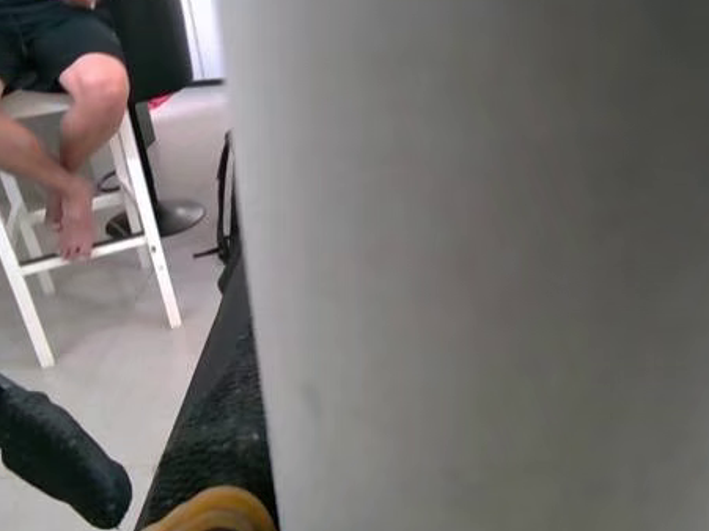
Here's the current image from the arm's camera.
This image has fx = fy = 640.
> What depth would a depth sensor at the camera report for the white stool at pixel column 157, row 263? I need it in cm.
112.8
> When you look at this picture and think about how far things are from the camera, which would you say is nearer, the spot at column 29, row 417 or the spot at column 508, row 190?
spot at column 508, row 190
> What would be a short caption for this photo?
Barefoot person perched beside a grey surface
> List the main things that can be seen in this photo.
Seated person, stool, floor, large grey surface
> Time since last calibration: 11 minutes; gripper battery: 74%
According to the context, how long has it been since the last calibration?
It has been 11 minutes since the last calibration.
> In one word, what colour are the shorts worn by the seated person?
Black
